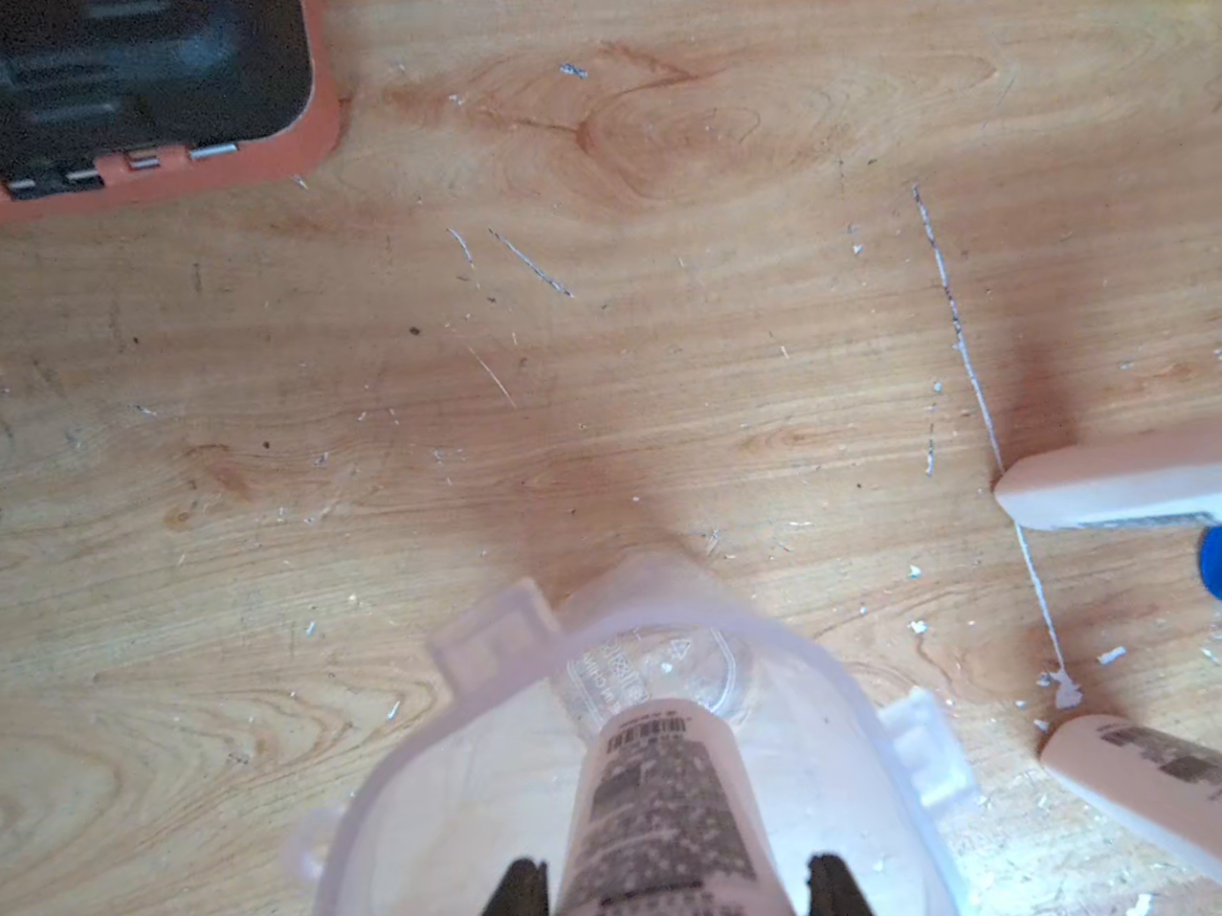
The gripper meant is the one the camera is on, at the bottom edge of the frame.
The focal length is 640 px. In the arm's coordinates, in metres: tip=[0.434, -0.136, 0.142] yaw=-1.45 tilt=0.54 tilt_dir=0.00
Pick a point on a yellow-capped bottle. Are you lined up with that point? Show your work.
Yellow-capped bottle: at (656, 828)
Going straight down, the gripper lands at: (685, 892)
Offset right in the picture ~ -0.005 m
Offset up in the picture ~ 0.012 m
Picture right, in the arm's axes = (cos(yaw), sin(yaw)) = (cos(-1.45), sin(-1.45)) = (0.121, -0.993)
Picture up, in the arm's axes = (-sin(yaw), cos(yaw)) = (0.993, 0.121)
Move = offset right * picture right + offset up * picture up = -0.005 * (0.121, -0.993) + 0.012 * (0.993, 0.121) = (0.011, 0.006) m
Goal = tip + move = (0.434, -0.136) + (0.011, 0.006) = (0.445, -0.130) m
Distance to move = sqrt(0.011**2 + 0.006**2) = 0.013 m
Lined up (within 0.02 m)? 0.013 < 0.02, so yes
